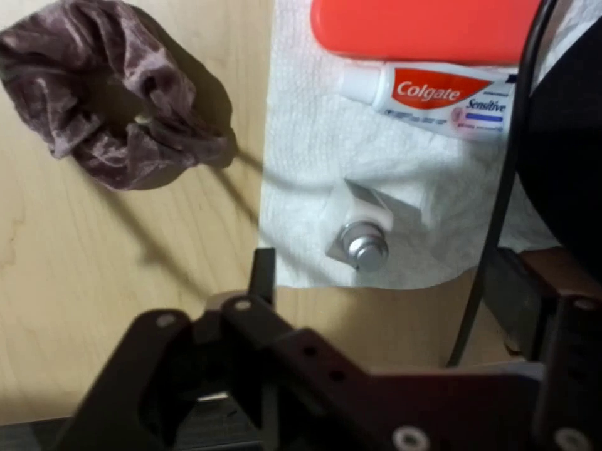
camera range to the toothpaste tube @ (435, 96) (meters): 0.23
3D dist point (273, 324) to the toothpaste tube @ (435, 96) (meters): 0.17
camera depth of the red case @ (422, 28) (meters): 0.22
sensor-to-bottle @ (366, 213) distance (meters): 0.26
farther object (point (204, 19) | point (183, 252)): point (183, 252)
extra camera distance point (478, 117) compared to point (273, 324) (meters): 0.13
